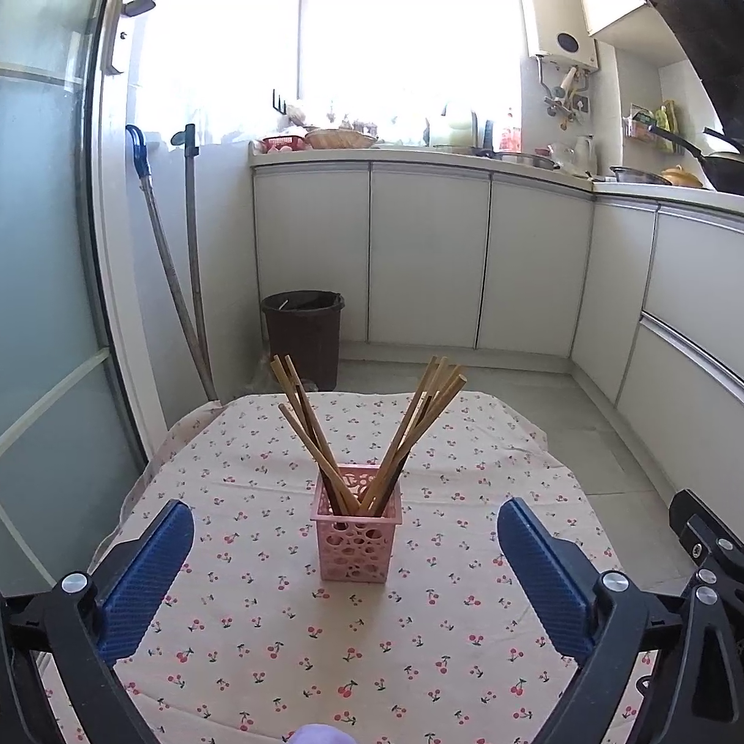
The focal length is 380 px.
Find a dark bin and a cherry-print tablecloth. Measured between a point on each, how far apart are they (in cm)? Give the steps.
Dark bin: pixel (303, 334), depth ≈ 108.2 cm
Cherry-print tablecloth: pixel (287, 643), depth ≈ 29.0 cm
Difference in the image plane ≈ 41.8 cm
Depth difference = 108.2 − 29.0 = 79.2 cm
Distance = √(difference in the image plane² + depth difference²) = √(41.8² + 79.2²) = 89.6 cm
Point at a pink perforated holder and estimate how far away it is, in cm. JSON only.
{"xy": [357, 539], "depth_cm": 31.9}
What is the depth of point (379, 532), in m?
0.313
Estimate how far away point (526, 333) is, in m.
1.288
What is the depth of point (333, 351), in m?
1.188
